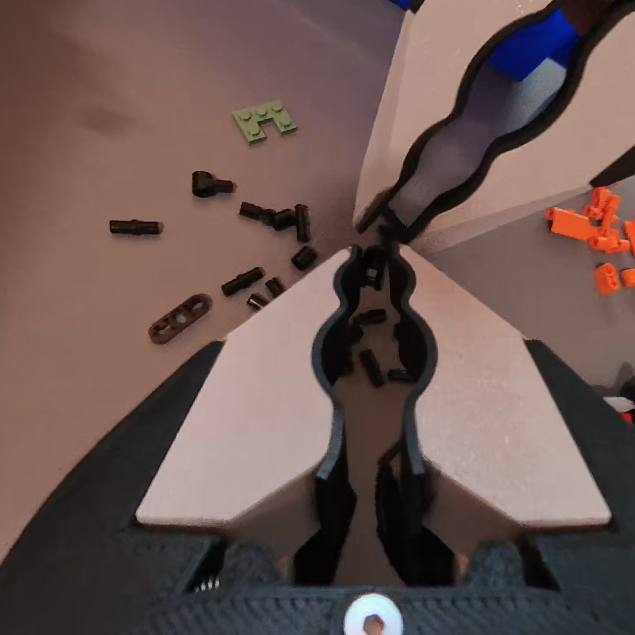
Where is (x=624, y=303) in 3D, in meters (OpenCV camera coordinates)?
(0.173, -0.009, 0.243)

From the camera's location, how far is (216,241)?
19.4 centimetres

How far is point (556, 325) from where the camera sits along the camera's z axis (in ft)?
0.743

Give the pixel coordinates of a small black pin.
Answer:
[372,265]

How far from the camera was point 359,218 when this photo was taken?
5.89 inches

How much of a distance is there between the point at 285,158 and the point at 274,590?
0.189 meters

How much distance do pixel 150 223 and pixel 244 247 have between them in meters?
0.035

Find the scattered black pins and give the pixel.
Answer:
(244,282)

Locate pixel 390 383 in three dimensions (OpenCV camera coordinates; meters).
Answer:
(0.032, 0.026, 0.195)

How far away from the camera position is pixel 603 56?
9.8cm

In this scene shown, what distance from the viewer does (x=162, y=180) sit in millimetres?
195

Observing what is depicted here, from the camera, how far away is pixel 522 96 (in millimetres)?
269

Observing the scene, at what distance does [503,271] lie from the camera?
22.8 centimetres

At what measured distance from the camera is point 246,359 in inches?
3.68
